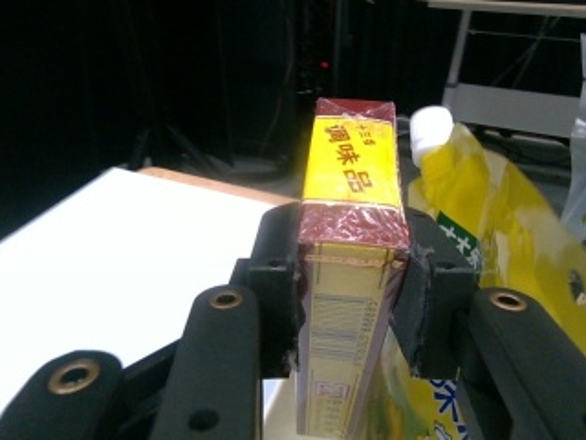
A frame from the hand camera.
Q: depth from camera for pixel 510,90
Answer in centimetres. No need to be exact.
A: 144 centimetres
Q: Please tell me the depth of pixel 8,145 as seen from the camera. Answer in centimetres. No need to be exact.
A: 104 centimetres
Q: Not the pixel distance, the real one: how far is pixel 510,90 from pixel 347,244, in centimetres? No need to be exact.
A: 164 centimetres
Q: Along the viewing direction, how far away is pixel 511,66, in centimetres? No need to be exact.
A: 153 centimetres
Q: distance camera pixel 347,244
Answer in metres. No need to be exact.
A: 0.08 metres
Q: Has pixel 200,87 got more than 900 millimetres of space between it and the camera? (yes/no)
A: yes
